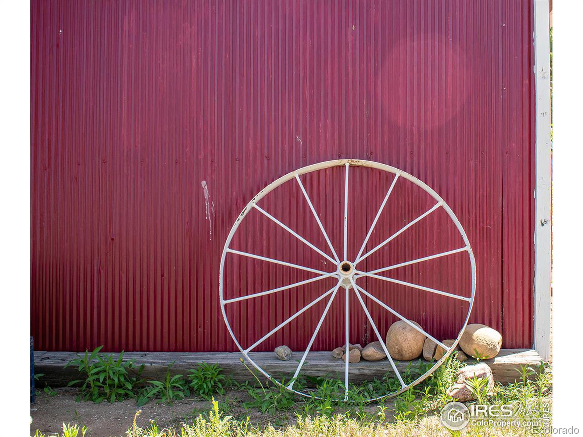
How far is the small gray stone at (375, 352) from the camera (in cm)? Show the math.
Edges: (361, 354), (385, 354)
True size ≈ 23.0 cm
Size in pixels = 385 - 361 = 24 px
Focal length ≈ 450 px
Distance = focal length × true size / size in pixels = 450 × 23.0 / 24 = 431.2 cm
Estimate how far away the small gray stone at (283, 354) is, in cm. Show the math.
Edges: (274, 352), (292, 352)
True size ≈ 17.3 cm
Size in pixels = 292 - 274 = 18 px
Distance = focal length × true size / size in pixels = 450 × 17.3 / 18 = 432.5 cm
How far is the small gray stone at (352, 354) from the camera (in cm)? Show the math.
Edges: (342, 356), (361, 356)
True size ≈ 17.7 cm
Size in pixels = 361 - 342 = 19 px
Distance = focal length × true size / size in pixels = 450 × 17.7 / 19 = 419.2 cm
